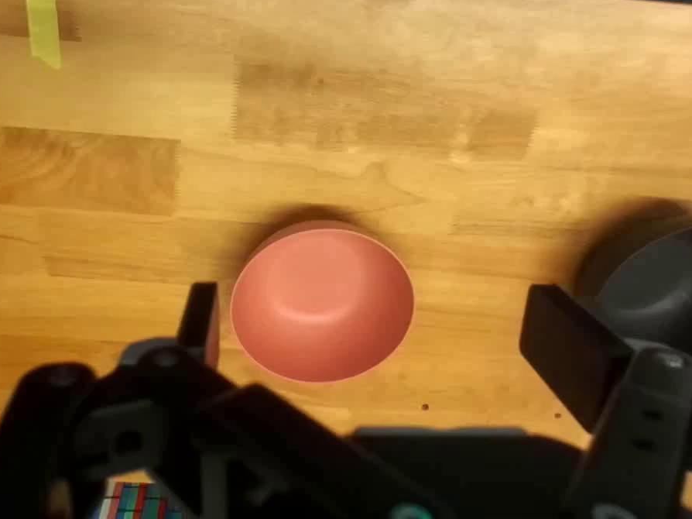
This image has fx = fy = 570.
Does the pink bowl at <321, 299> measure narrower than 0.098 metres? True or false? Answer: false
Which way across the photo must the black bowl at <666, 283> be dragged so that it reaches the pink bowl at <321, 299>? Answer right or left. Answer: left
